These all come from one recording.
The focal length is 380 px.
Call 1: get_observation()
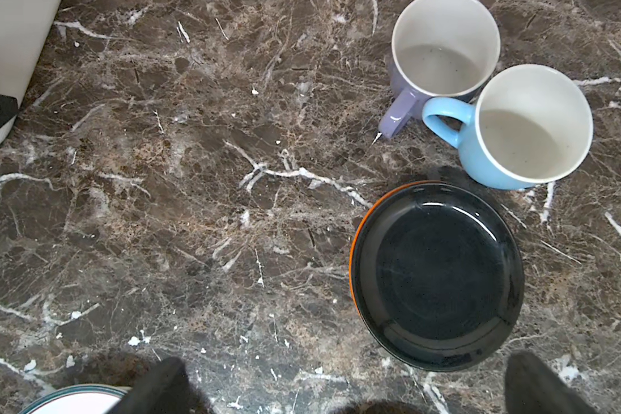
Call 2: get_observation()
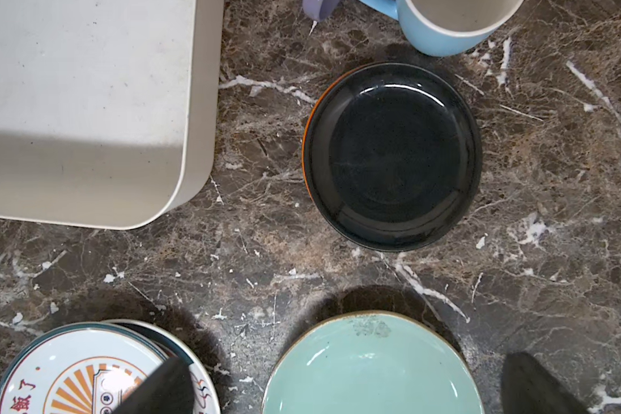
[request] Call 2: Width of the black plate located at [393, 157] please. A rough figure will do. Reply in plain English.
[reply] Roughly 154 mm.
